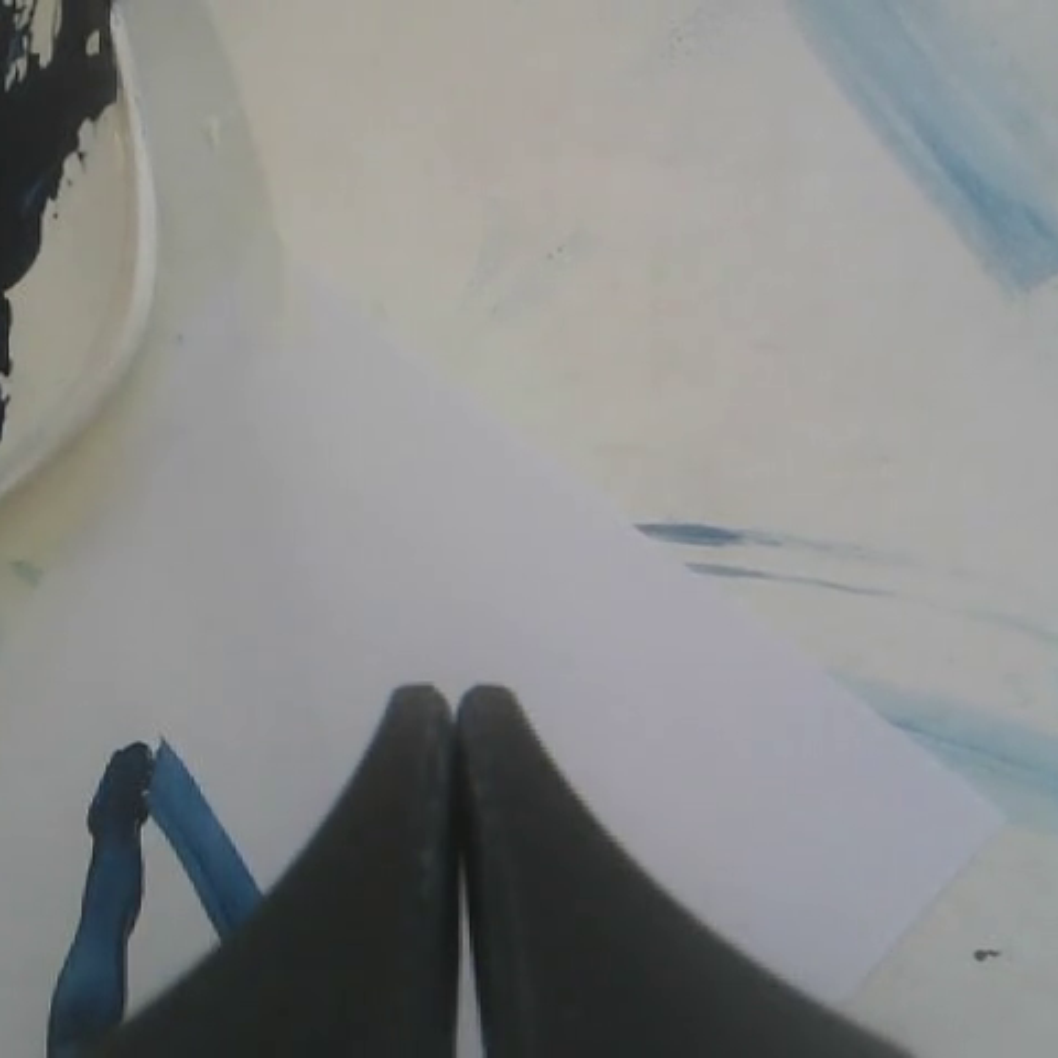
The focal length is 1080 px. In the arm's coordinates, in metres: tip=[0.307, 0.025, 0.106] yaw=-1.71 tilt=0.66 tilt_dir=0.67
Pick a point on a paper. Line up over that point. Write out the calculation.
Paper: at (325, 538)
Going straight down, the gripper lands at: (678, 699)
Error right in the picture ≈ -0.081 m
Error up in the picture ≈ 0.030 m
Picture right, in the arm's axes = (cos(yaw), sin(yaw)) = (cos(-1.71), sin(-1.71)) = (-0.139, -0.990)
Picture up, in the arm's axes = (-sin(yaw), cos(yaw)) = (0.990, -0.139)
Move = error right · picture right + error up · picture up = -0.081 · (-0.139, -0.990) + 0.030 · (0.990, -0.139) = (0.041, 0.076) m
Target = tip + move = (0.307, 0.025) + (0.041, 0.076) = (0.348, 0.101) m
Length of the move = √(0.041² + 0.076²) = 0.086 m
Lined up before moving (within 0.02 m)? 0.086 ≥ 0.02, so no
